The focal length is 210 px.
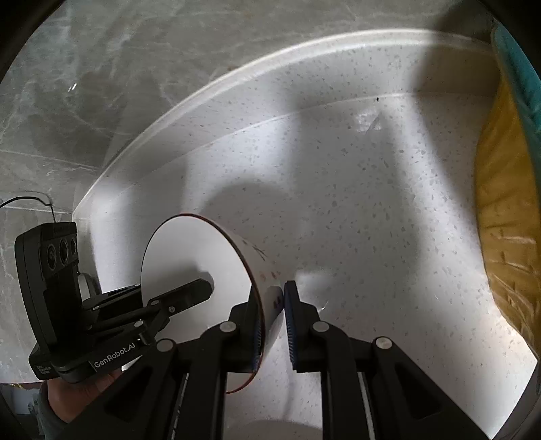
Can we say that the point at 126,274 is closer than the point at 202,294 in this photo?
No

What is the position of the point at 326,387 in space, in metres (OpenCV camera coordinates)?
(0.017, 0.048, 0.048)

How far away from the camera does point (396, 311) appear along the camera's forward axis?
0.12 m

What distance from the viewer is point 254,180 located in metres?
0.18

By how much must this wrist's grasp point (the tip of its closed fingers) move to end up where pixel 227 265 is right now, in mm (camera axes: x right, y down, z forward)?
(-35, -10, 30)

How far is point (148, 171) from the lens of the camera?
0.26 meters

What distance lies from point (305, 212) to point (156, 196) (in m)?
0.21

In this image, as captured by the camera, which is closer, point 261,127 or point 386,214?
point 386,214

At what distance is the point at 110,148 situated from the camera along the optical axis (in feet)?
0.62

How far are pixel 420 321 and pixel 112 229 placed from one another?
50.0 centimetres

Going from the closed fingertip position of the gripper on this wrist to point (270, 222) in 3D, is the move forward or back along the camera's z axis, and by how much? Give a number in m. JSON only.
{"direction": "forward", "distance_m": 0.045}

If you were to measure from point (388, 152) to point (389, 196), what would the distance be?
3.5cm

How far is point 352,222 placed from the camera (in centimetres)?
14.3

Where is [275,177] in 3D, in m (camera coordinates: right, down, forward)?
(0.004, -0.047, 0.173)

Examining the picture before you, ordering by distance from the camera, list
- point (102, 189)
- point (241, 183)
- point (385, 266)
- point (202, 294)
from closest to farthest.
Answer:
point (385, 266) < point (202, 294) < point (241, 183) < point (102, 189)

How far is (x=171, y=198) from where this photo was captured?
23.9 centimetres

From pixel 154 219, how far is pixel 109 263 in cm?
23.1

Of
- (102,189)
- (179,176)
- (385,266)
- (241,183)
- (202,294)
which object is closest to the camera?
(385,266)

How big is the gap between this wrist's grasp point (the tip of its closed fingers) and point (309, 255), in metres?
0.04

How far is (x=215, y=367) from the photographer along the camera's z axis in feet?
0.18

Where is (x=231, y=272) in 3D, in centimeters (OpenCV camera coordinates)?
(-3.1, 3.3, 16.0)

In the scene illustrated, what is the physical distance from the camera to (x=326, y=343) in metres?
0.07

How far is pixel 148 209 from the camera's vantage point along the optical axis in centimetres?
26.6

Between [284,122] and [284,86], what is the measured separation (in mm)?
38

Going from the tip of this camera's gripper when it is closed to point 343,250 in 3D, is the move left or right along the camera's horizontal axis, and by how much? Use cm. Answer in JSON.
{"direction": "right", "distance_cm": 5.3}

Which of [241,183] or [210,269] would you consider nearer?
[210,269]

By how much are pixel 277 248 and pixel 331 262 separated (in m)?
0.05
